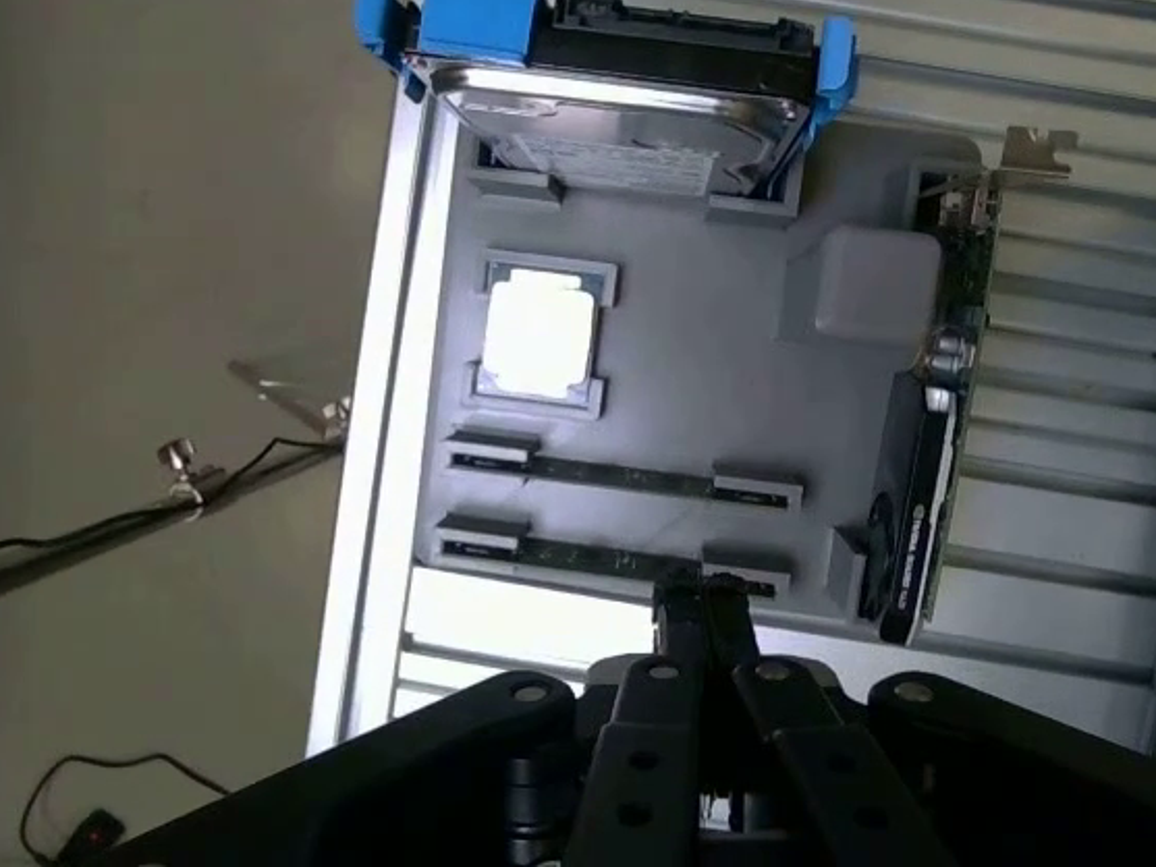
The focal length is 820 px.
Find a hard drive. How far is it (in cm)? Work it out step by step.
Pixel: (588, 90)
Endpoints: (382, 59), (829, 119)
Apparent size = sqrt((829 - 382)^2 + (119 - 59)^2) = 451 px
Real size: about 11.3 cm
Distance = focal length * real size / apparent size = 820 * 11.3 / 451 = 20.5 cm
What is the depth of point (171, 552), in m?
1.230
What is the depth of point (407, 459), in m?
0.358
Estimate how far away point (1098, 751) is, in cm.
8.9
